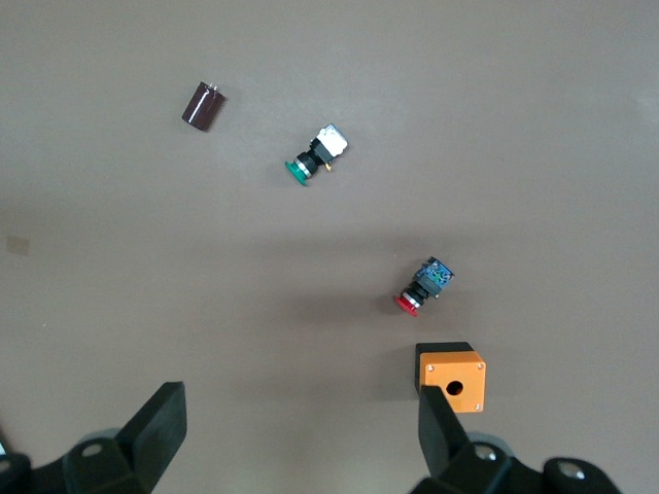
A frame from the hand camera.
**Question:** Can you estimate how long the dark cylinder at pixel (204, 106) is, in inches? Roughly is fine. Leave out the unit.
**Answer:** 2

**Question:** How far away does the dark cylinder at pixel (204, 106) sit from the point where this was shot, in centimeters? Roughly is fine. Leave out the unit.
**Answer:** 48

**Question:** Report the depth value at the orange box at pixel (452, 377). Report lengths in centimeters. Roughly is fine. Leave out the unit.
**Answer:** 51

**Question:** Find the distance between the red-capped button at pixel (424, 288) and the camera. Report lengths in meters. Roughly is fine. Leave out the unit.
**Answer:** 0.52

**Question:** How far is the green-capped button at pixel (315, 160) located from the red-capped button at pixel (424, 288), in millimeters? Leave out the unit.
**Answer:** 216

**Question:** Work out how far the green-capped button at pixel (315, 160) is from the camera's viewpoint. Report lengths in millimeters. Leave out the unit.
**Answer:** 491

